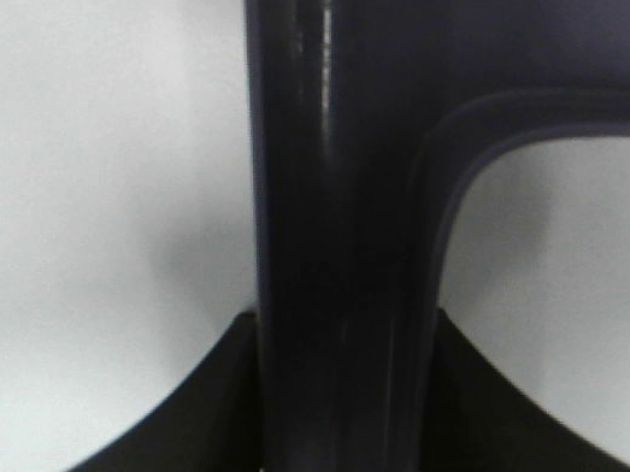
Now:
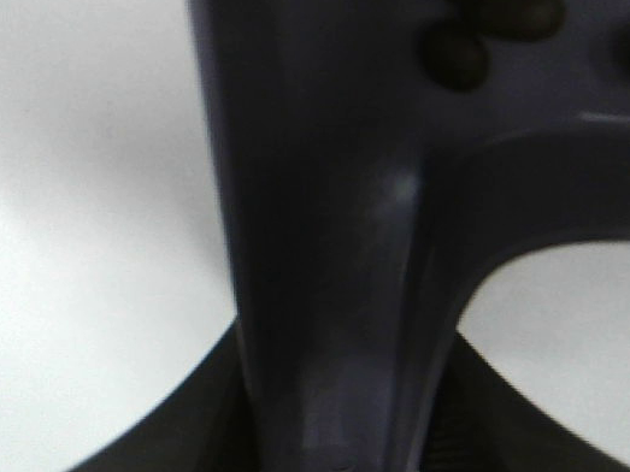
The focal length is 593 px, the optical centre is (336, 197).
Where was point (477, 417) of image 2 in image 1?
on the gripper
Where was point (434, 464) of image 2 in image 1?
on the gripper
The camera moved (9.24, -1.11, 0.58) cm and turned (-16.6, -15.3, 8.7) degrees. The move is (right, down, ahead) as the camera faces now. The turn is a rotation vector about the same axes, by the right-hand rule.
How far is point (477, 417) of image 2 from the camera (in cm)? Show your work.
Same point in image 1: it moves with the camera, so can't triangulate
Depth by eye: about 8.2 cm
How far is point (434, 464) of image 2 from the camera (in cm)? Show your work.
Same point in image 1: it moves with the camera, so can't triangulate
Depth by eye: about 10.2 cm
